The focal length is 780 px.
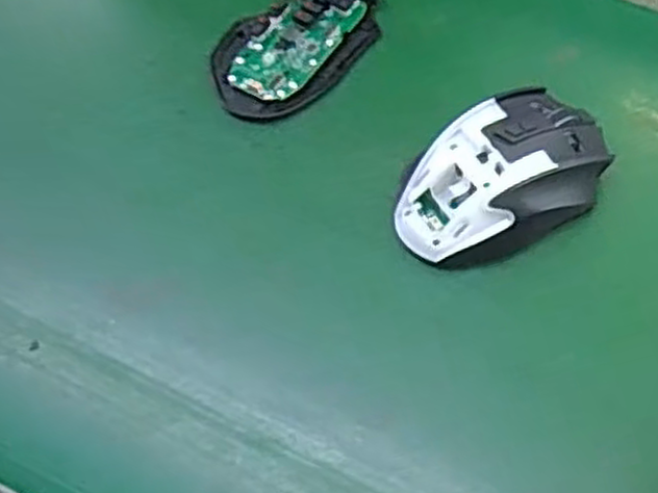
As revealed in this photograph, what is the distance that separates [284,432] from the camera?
0.37m

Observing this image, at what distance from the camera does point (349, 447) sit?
0.36 m

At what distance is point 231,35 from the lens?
0.49 m

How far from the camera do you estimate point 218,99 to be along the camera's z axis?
0.47m

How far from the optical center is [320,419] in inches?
14.42

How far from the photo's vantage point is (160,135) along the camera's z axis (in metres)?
0.47

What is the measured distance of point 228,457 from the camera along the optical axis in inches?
14.25

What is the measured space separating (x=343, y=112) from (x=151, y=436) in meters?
0.20

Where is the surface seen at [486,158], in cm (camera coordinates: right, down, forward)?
(8.0, -4.3, 38.0)

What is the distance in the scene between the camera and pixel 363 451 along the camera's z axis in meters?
0.35

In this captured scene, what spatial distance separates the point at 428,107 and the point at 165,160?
148 millimetres

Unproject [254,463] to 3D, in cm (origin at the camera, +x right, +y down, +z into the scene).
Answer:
(-3.0, 9.8, 35.9)

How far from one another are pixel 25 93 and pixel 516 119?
0.920ft

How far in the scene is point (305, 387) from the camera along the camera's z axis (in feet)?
1.23

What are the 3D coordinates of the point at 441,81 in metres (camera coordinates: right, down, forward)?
(0.069, -0.095, 0.459)

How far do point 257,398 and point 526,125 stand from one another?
0.609 ft
